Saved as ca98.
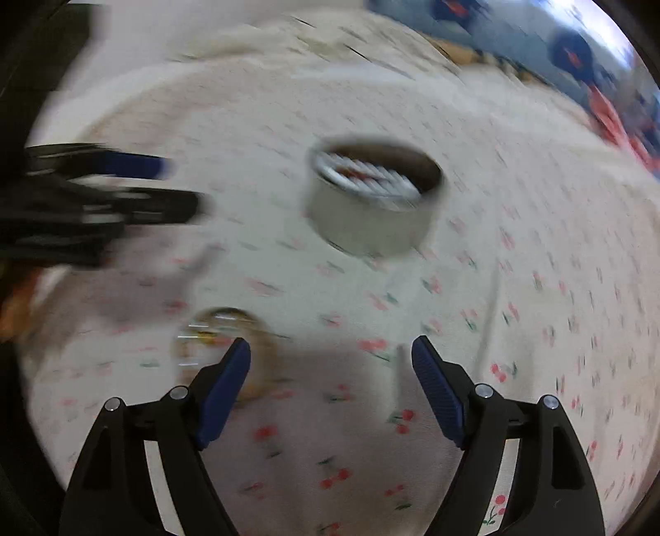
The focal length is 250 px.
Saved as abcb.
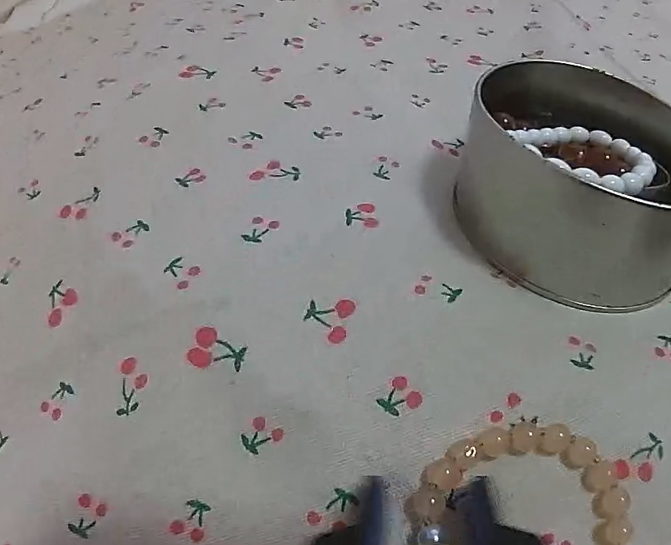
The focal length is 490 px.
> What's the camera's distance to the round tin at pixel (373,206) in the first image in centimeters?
The round tin at pixel (373,206) in the first image sits about 13.6 centimetres away.
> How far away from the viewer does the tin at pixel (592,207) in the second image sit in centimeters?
Maybe 12.4 centimetres.
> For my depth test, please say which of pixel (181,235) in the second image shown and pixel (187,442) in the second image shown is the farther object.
Farther: pixel (181,235) in the second image shown
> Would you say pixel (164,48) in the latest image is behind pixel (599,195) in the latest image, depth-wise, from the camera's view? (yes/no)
yes
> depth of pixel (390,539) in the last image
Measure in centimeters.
Approximately 10.9 centimetres.
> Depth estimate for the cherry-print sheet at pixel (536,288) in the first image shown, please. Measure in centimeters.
Depth: 13.5 centimetres.
